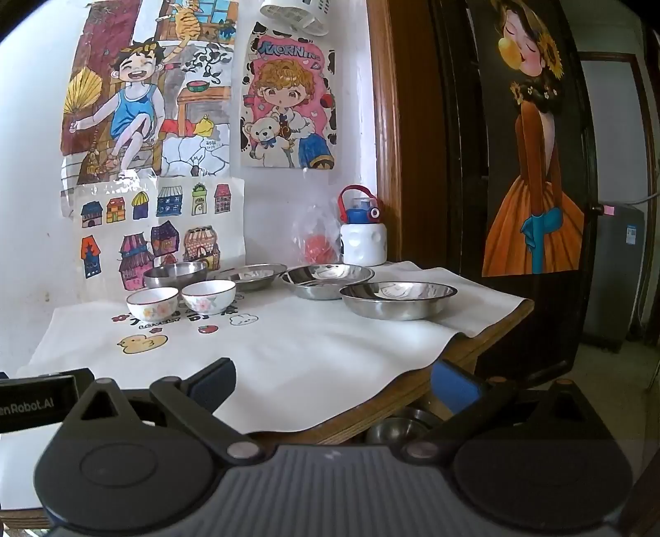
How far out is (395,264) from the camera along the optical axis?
70.4 cm

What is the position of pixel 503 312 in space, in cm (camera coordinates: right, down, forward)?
(25.1, 3.8, 40.1)

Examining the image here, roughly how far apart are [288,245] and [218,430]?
26.71 inches

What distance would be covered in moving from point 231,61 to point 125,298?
55.8 centimetres

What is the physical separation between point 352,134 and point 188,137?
435 millimetres

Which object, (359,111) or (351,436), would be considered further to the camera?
(359,111)

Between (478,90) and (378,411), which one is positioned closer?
(378,411)

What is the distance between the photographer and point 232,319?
0.41m

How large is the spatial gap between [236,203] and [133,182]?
23.5 centimetres

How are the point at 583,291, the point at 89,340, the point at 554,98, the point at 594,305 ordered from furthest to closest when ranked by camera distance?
the point at 594,305 > the point at 583,291 > the point at 554,98 > the point at 89,340

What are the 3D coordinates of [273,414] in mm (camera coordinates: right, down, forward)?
(-47, 100, 222)

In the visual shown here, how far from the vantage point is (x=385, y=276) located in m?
0.60

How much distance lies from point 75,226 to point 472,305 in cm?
72.5

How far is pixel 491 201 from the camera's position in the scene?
2.786 feet

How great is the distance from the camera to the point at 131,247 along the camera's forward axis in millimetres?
504

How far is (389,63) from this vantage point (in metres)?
0.62

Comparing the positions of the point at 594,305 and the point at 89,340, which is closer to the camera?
the point at 89,340

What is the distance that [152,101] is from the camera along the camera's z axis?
45.1cm

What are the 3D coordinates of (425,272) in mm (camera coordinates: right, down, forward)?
(192, -30, 623)

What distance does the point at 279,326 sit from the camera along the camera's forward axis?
15.40 inches

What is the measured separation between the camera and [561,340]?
1115 millimetres

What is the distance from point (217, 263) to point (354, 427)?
0.51 metres

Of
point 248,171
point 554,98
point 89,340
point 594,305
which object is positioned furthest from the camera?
point 594,305
